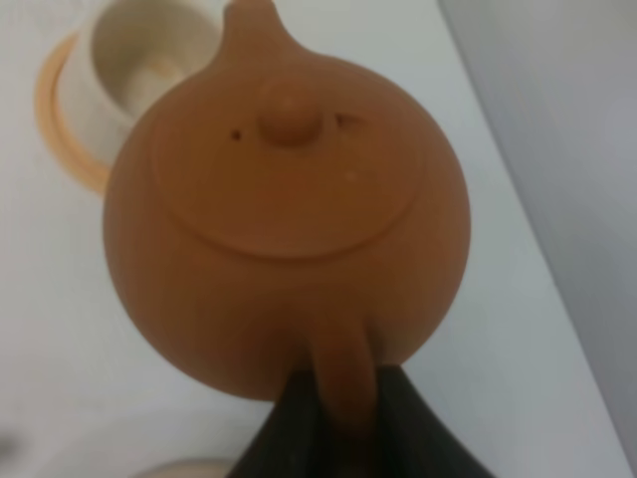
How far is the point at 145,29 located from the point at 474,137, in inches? Just about 7.6 inches.
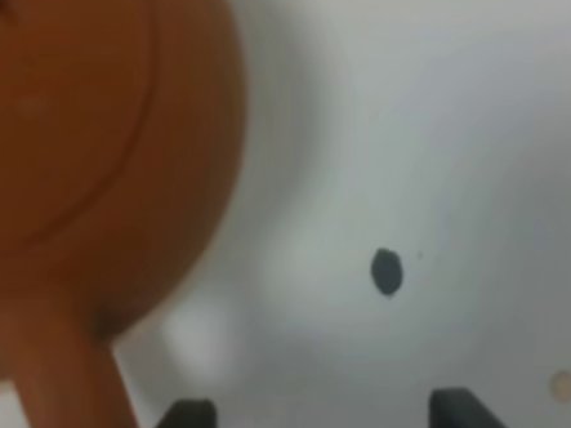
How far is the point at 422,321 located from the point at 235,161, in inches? Just about 2.3 inches.
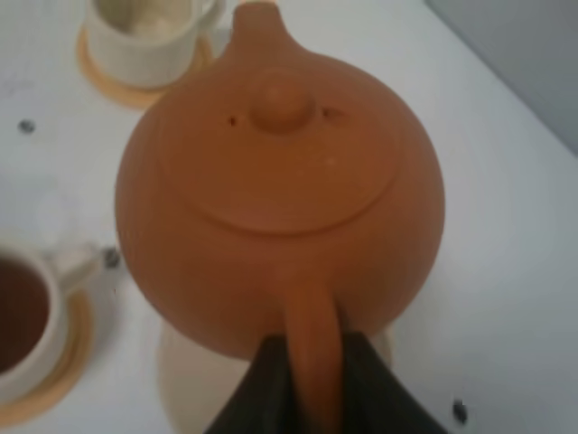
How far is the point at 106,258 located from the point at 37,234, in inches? Just about 1.2 inches.
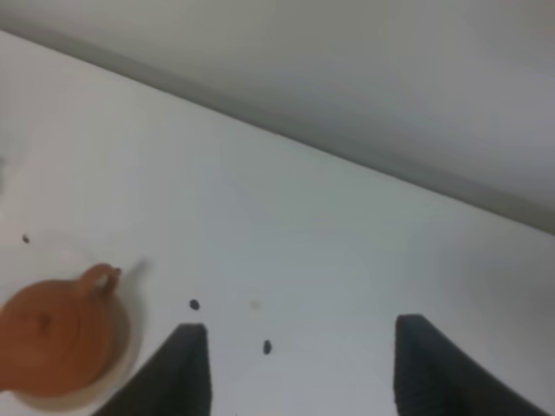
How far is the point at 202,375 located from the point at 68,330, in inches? Just about 12.6 inches.
